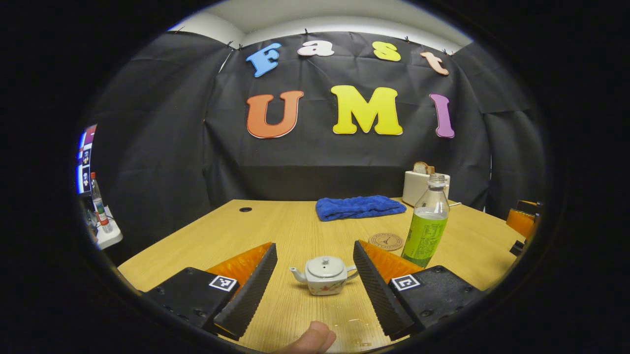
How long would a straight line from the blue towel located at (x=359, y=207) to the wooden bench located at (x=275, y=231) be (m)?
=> around 0.283 m
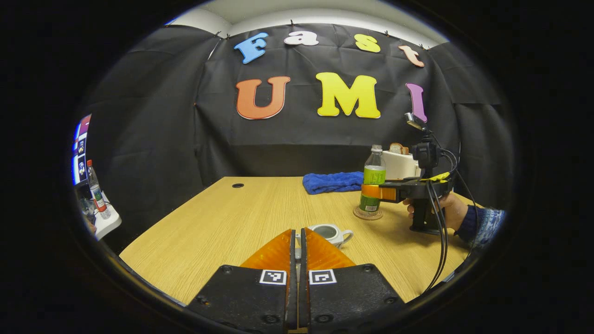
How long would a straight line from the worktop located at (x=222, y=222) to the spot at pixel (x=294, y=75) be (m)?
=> around 0.835 m
